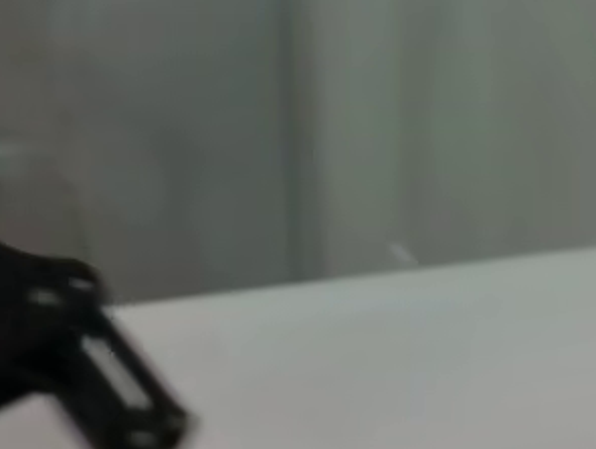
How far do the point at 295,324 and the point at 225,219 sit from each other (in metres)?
0.970

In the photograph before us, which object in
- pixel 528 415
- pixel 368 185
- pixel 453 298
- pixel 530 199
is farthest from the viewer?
pixel 368 185

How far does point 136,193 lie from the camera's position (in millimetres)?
1602

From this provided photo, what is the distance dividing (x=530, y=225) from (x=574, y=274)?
0.262 m

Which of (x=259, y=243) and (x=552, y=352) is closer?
(x=552, y=352)

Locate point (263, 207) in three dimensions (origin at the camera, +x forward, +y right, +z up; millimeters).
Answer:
(1610, -45, 23)

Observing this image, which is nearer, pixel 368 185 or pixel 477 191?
pixel 477 191

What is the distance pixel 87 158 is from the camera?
5.199 ft

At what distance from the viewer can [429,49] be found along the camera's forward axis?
1125mm

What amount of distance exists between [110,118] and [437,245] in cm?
55.9

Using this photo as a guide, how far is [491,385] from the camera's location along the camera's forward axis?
58.8 centimetres

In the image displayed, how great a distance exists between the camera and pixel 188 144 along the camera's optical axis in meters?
1.578

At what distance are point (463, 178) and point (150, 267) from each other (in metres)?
0.651

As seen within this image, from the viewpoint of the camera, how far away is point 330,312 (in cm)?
66.7

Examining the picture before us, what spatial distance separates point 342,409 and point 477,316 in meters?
0.129

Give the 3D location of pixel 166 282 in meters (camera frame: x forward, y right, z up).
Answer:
(1.647, -0.173, -0.075)

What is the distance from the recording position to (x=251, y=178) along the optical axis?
159.6 cm

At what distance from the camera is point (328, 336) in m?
0.639

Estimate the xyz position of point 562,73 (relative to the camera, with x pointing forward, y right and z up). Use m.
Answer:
(0.893, 0.196, 0.111)

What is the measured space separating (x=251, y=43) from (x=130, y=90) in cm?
16.4

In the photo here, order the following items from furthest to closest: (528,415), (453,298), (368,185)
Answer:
(368,185)
(453,298)
(528,415)

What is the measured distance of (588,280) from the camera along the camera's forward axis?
2.335 ft

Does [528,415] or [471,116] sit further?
[471,116]
